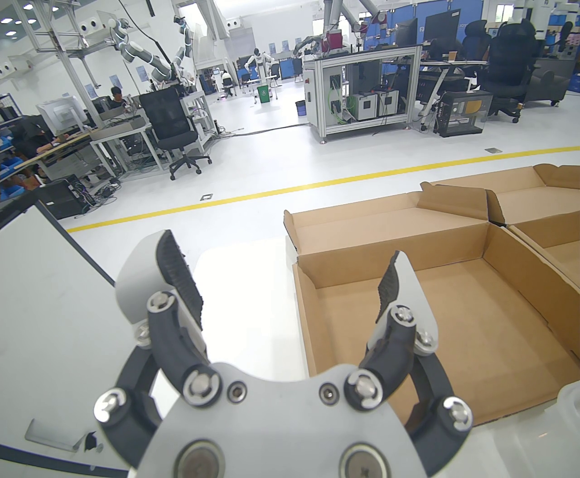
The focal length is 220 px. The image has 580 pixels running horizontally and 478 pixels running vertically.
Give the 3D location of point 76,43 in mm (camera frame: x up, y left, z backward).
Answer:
(3275, 3388, -3113)

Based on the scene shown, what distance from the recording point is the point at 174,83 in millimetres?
3055

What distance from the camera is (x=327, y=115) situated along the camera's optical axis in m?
2.825

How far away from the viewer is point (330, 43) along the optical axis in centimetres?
241.7

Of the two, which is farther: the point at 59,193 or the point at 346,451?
the point at 59,193

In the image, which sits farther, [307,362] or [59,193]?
[59,193]

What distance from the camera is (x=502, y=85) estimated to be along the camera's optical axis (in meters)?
2.364

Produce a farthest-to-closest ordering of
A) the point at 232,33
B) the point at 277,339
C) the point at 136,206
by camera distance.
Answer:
the point at 232,33, the point at 136,206, the point at 277,339

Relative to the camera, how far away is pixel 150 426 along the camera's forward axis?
60 mm

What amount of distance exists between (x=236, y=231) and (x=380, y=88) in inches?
106.80

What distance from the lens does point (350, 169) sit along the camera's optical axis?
2.212 meters

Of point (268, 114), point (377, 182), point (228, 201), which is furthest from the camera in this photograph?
point (268, 114)

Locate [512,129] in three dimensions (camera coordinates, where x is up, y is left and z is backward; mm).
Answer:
(1368, -2795, -2373)

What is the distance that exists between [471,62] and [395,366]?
11.830 ft

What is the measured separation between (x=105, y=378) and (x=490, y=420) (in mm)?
668

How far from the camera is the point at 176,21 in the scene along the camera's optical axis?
9.806ft

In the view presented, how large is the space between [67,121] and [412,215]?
178.01 inches

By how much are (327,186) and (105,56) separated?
5057 mm

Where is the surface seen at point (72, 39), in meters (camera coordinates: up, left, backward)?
(3.277, 3.388, -3.022)

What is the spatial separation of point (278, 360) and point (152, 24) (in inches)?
222.56

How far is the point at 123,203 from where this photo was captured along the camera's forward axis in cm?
260.5

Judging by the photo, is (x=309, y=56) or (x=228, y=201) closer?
(x=228, y=201)

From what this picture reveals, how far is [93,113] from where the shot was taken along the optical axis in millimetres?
3051
